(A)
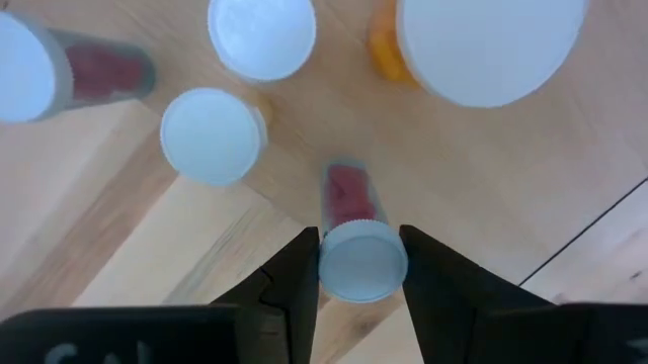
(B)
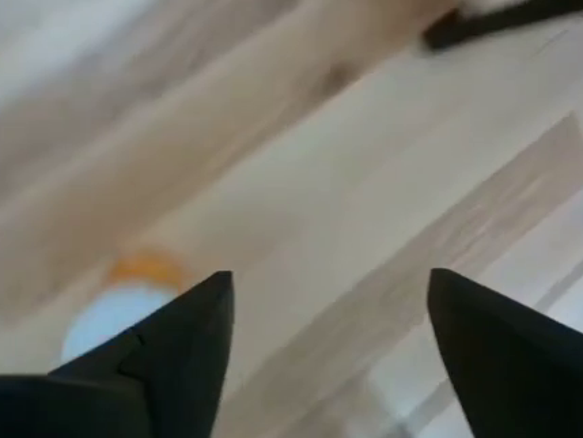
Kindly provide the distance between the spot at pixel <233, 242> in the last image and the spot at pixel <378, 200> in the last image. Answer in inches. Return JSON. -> {"estimate_in": 3.1}
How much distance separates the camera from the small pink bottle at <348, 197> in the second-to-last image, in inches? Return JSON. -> {"estimate_in": 4.8}
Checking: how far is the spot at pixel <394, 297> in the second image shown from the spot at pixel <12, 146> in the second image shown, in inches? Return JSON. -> {"estimate_in": 7.7}
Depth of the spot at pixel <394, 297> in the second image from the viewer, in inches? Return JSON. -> {"estimate_in": 9.6}
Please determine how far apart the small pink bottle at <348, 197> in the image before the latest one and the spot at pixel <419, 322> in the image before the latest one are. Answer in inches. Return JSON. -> {"estimate_in": 2.0}
